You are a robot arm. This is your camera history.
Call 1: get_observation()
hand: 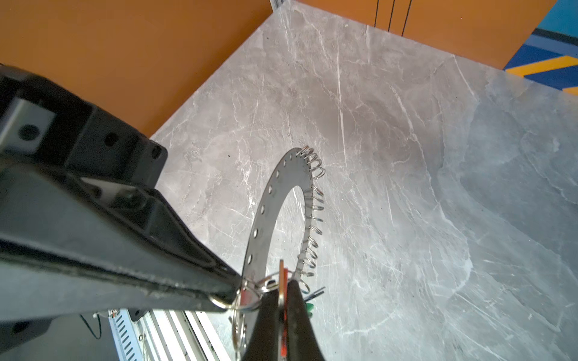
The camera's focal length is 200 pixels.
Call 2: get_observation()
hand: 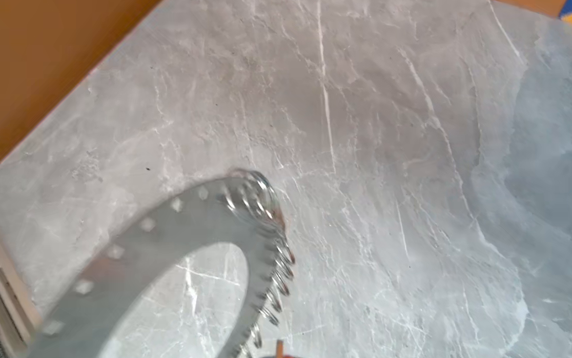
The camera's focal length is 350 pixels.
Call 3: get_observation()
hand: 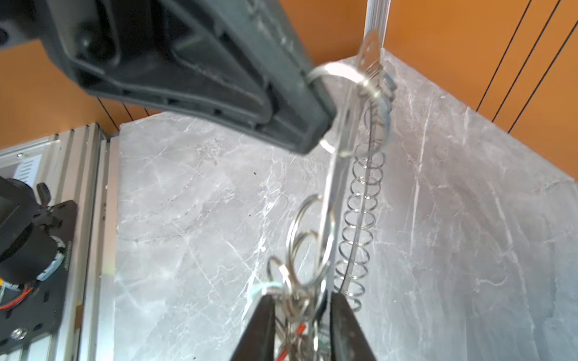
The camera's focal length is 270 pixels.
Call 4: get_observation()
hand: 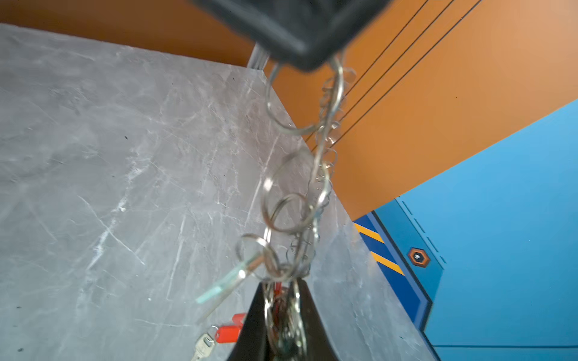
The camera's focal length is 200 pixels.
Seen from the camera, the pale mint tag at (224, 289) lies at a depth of 0.331 m.
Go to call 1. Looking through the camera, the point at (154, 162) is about 0.126 m away.
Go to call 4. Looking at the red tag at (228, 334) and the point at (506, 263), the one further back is the point at (506, 263).
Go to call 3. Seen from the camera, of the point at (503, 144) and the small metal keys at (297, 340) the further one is the point at (503, 144).
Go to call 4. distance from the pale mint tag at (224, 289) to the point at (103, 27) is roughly 0.607 m
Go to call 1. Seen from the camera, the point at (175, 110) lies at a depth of 0.649 m.
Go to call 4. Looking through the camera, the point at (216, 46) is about 0.641 m away.
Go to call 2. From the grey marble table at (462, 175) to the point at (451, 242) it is 0.077 m.
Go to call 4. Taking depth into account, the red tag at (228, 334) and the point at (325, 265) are 0.244 m apart.
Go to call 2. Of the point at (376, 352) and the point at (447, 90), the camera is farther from the point at (447, 90).
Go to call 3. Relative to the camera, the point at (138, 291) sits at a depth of 0.383 m.
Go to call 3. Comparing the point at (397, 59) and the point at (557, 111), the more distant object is the point at (397, 59).
